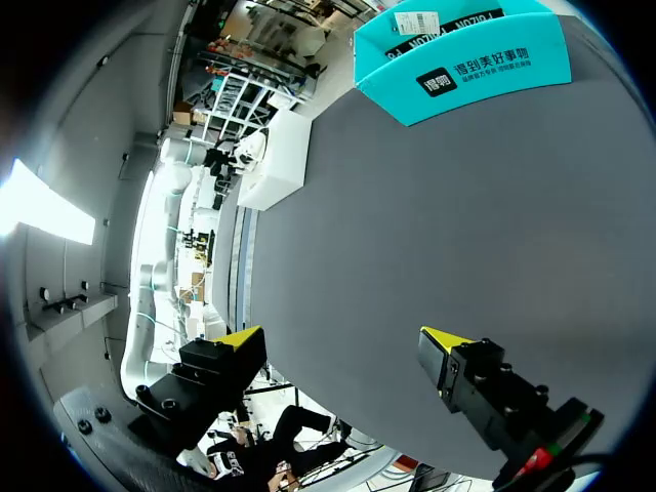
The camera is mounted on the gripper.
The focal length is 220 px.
Input: The surface at (332, 294) is how far from the camera?
A: 1599 millimetres
B: 520 millimetres
C: 912 millimetres
Output: B
Input: whats closer to the camera the surface at (312, 283) or the surface at (218, 193)
A: the surface at (312, 283)
B: the surface at (218, 193)
Output: A
Input: dist the surface at (312, 283) to the surface at (226, 204)?
A: 465 millimetres
B: 983 millimetres
C: 2078 millimetres
Output: C
Input: Would you say the surface at (332, 137) is behind the surface at (365, 103), depth-wise, from the camera's view?
A: Yes
B: No
Output: A
Input: For this image, determine the depth of the surface at (226, 204).
A: 649 millimetres
B: 2141 millimetres
C: 357 millimetres
D: 1178 millimetres
Output: B
Input: Find the depth of the surface at (340, 219).
A: 526 millimetres
B: 298 millimetres
C: 96 millimetres
D: 169 millimetres
Output: A
